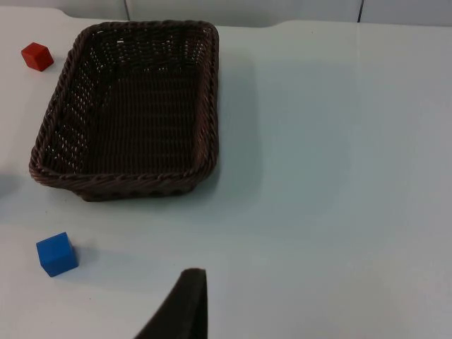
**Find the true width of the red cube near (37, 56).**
Something like 3.9 cm.

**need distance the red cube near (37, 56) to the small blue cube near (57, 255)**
~35.6 cm

